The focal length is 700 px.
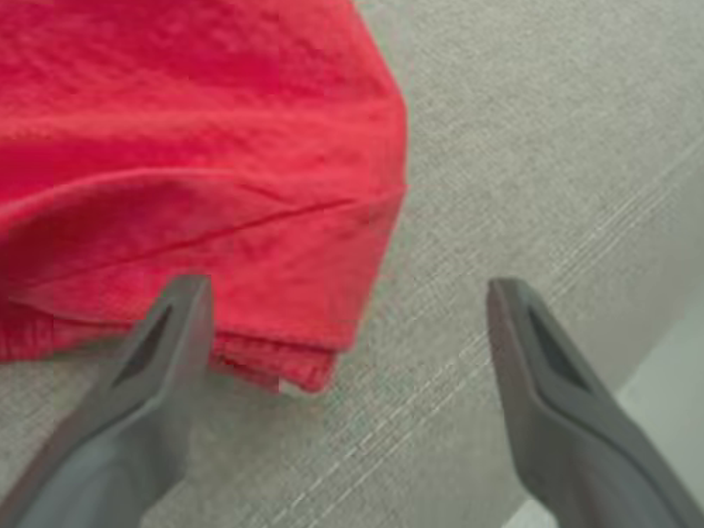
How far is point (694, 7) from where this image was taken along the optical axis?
0.348 metres

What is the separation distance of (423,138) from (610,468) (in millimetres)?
168

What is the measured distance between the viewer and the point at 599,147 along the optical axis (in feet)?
0.887

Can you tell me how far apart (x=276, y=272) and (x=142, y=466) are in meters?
0.062

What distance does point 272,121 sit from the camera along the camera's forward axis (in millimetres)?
152

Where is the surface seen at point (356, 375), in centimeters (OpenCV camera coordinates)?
(0.1, 3.0, 18.6)

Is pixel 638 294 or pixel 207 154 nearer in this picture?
pixel 207 154

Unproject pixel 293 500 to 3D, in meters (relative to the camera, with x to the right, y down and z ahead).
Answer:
(-0.014, 0.059, 0.172)

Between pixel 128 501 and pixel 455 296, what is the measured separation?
148mm

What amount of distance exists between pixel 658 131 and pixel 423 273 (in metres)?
0.150

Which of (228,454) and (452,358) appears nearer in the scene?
(228,454)

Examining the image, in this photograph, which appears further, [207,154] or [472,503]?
[472,503]

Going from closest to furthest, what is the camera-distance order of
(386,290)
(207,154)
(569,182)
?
1. (207,154)
2. (386,290)
3. (569,182)

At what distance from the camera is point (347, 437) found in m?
0.182

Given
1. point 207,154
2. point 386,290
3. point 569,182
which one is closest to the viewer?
point 207,154

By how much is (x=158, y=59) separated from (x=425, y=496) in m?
0.140

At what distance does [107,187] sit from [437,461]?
0.125 m

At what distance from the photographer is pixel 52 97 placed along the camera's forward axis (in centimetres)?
15.1

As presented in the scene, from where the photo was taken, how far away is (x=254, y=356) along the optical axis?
0.451 feet

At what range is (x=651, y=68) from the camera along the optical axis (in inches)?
12.10

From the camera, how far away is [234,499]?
6.42 inches

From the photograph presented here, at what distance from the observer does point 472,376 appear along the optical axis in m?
0.213

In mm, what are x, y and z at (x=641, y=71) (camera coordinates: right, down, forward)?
(127, -84, 303)
